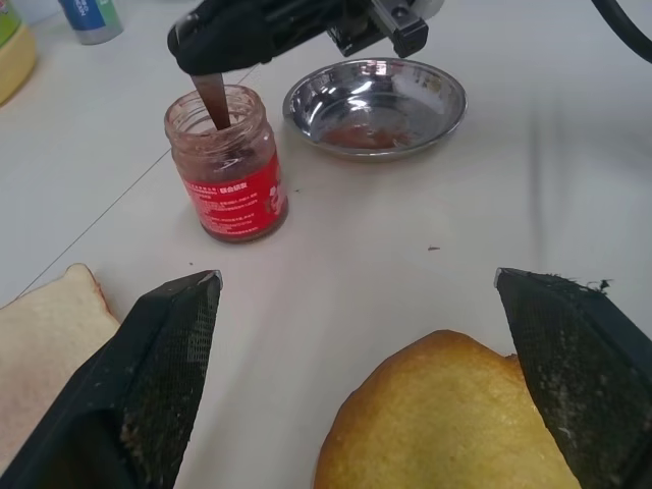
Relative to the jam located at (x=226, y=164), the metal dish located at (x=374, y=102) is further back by 5.2 in.
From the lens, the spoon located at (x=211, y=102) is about 7.8 in away.
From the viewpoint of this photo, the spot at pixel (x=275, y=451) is 6.6 in away.
